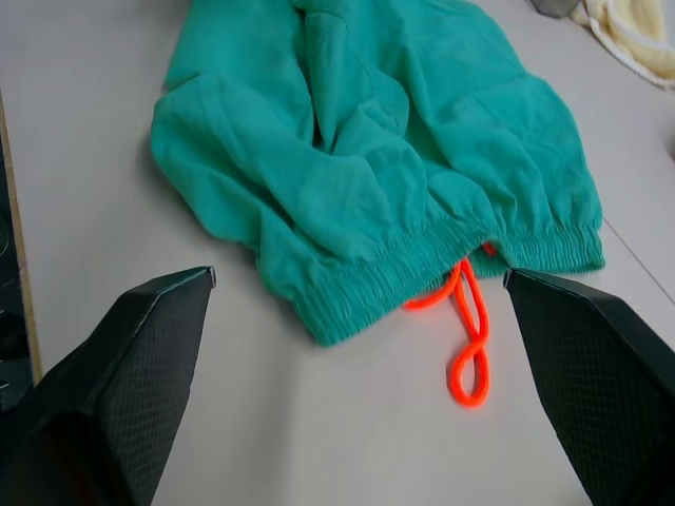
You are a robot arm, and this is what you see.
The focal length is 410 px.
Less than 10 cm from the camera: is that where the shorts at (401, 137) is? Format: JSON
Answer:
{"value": false}
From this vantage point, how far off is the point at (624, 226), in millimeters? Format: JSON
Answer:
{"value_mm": 328}
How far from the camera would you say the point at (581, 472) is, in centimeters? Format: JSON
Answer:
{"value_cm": 7.1}
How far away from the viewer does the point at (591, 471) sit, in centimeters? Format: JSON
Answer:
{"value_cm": 6.9}
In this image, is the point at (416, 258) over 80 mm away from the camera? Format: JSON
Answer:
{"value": true}
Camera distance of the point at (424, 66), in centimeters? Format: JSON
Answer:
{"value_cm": 29.6}
